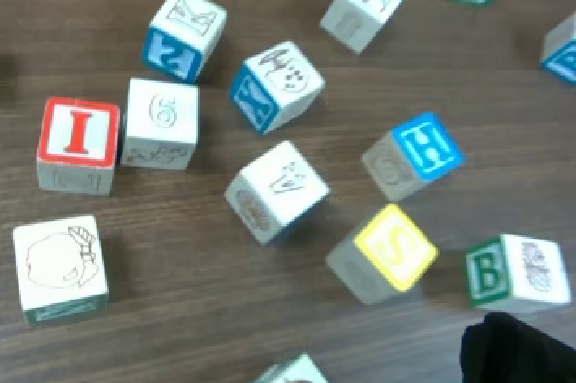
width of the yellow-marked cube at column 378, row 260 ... 41 millimetres.
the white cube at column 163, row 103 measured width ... 31 millimetres.
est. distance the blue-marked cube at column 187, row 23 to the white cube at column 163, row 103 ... 48 millimetres.
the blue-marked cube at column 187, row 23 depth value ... 252 millimetres.
